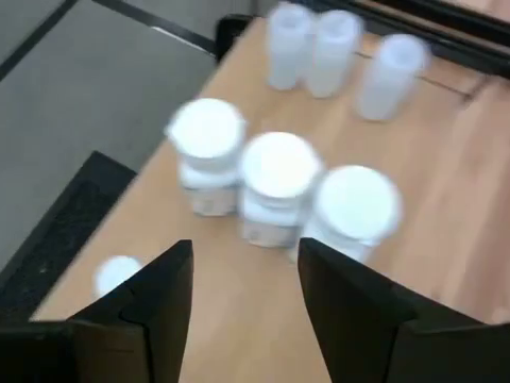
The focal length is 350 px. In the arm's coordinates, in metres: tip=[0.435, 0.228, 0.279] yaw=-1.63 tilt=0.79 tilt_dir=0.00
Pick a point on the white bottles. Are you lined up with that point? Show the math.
White bottles: at (276, 181)
Going straight down, the gripper lands at: (242, 308)
Gap right in the picture ≈ 0.019 m
Gap up in the picture ≈ 0.052 m
Picture right, in the arm's axes = (cos(yaw), sin(yaw)) = (cos(-1.63), sin(-1.63)) = (-0.059, -0.998)
Picture up, in the arm's axes = (-sin(yaw), cos(yaw)) = (0.998, -0.059)
Move = gap right × picture right + gap up × picture up = 0.019 × (-0.059, -0.998) + 0.052 × (0.998, -0.059) = (0.051, -0.022) m
Target = tip + move = (0.435, 0.228) + (0.051, -0.022) = (0.486, 0.206) m
Distance to move = √(0.051² + (-0.022)²) = 0.056 m
Lined up (within 0.02 m)? 0.056 ≥ 0.02, so no
